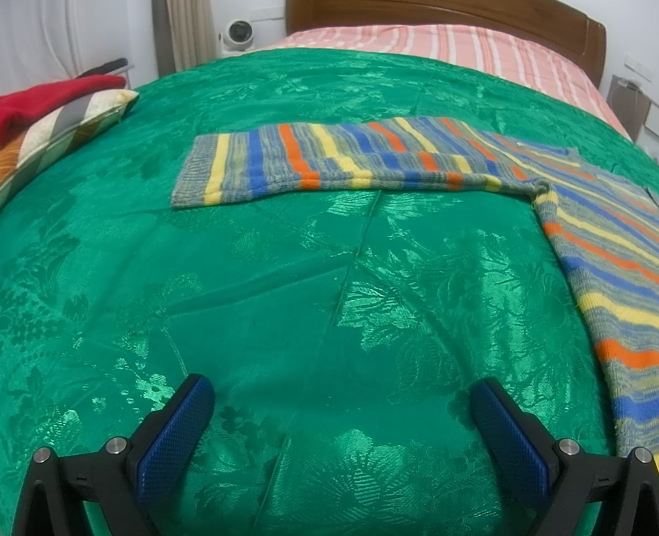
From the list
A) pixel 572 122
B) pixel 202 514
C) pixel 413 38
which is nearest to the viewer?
pixel 202 514

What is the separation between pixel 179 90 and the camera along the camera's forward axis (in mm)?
438

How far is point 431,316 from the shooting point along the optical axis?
11.9 centimetres

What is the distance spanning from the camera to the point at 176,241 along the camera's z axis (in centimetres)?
14.9

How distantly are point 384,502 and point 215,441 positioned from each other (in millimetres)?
57

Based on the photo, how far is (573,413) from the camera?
0.278 feet

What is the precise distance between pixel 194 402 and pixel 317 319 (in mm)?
56

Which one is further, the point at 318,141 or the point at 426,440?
the point at 318,141

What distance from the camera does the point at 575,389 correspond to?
9.2cm

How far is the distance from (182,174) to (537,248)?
23.2cm

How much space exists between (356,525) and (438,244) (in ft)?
0.420

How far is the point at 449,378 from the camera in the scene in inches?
3.96

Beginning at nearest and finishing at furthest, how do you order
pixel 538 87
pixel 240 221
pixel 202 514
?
pixel 202 514 < pixel 240 221 < pixel 538 87

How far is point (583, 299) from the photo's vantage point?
11.7cm

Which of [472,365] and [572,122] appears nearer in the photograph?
[472,365]

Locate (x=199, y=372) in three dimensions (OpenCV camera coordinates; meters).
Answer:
(-0.048, 0.037, 0.100)

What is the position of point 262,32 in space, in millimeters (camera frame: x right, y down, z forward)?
(-474, -1627, 1628)

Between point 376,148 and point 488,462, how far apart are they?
0.668ft

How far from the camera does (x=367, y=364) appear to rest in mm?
105

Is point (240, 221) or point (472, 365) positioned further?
point (240, 221)

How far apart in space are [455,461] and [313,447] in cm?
4.7

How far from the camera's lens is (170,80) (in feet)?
1.772

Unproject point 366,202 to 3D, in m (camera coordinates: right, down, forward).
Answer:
(0.021, -0.037, 0.171)
